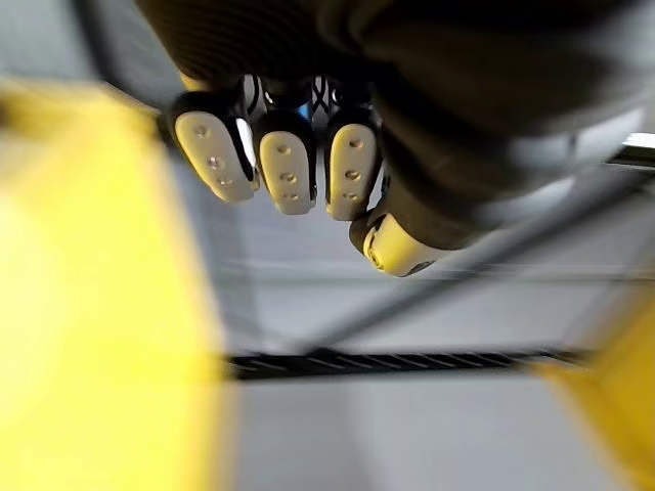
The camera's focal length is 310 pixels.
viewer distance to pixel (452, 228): 7.6 centimetres
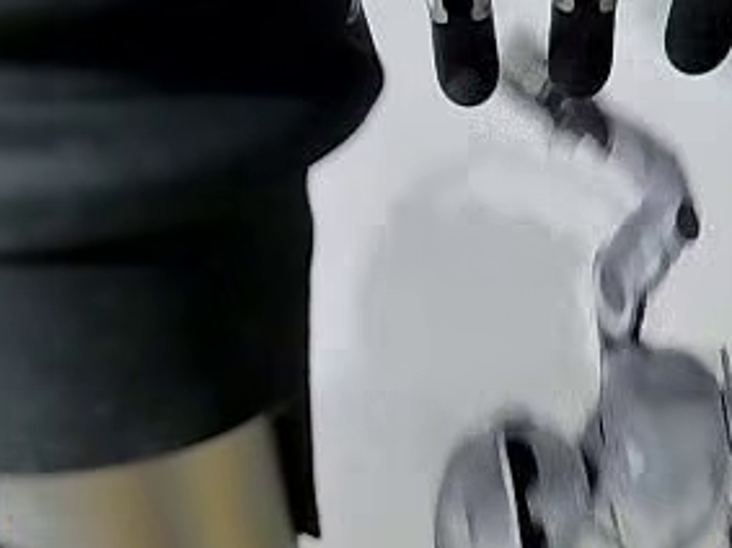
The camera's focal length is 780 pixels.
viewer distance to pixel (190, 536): 7.3 centimetres
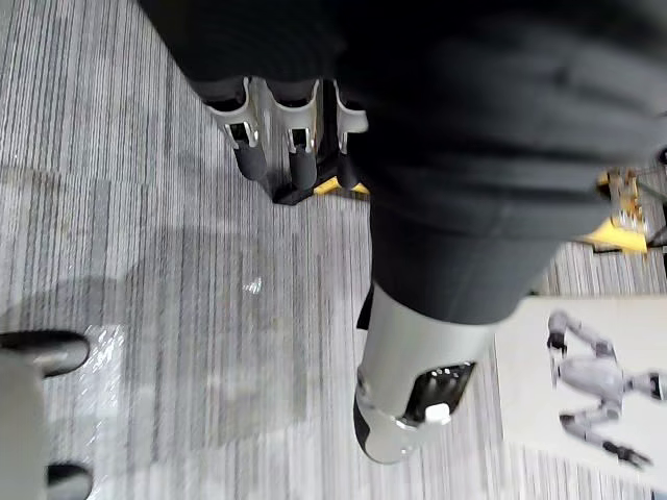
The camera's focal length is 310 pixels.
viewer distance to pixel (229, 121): 11.0 centimetres
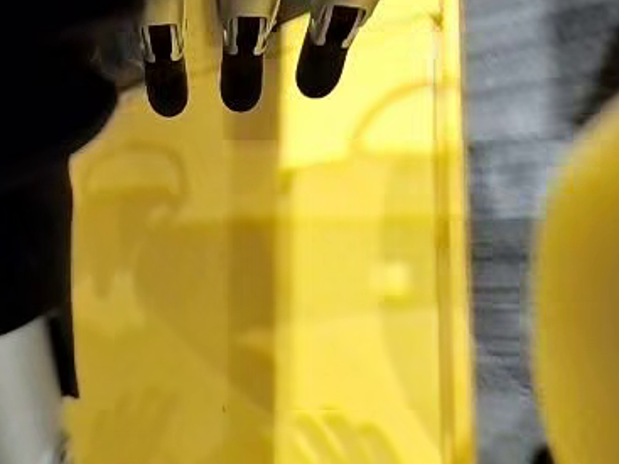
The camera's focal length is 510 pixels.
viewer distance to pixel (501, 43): 59.8 centimetres
